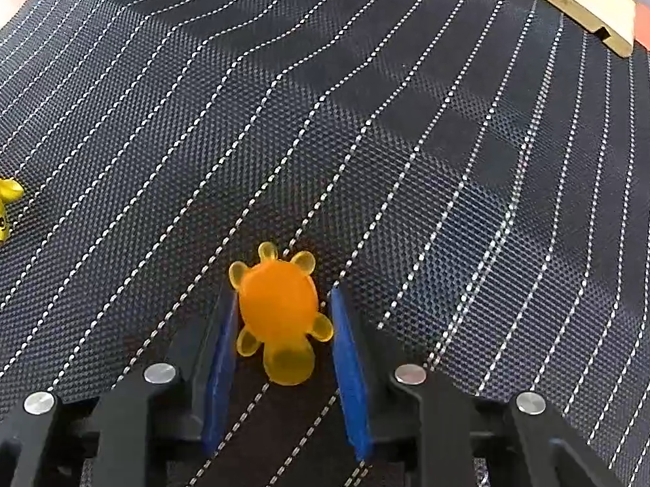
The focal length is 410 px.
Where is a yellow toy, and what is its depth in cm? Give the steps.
Pixel: (275, 290)
Edge pixels: (275, 245), (289, 385)
Apparent size = √((289 − 275)² + (385 − 245)²) = 141 px
Physical size ≈ 4.3 cm
Distance = focal length × physical size / apparent size = 410 × 4.3 / 141 = 12.5 cm
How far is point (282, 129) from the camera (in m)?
0.152
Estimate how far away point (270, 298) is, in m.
0.117
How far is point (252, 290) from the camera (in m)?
0.119
